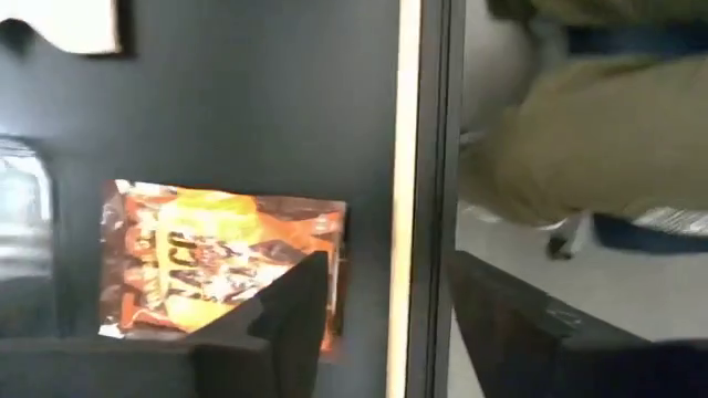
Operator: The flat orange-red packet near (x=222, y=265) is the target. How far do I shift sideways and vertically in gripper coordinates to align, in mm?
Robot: 71 millimeters left / 27 millimeters down
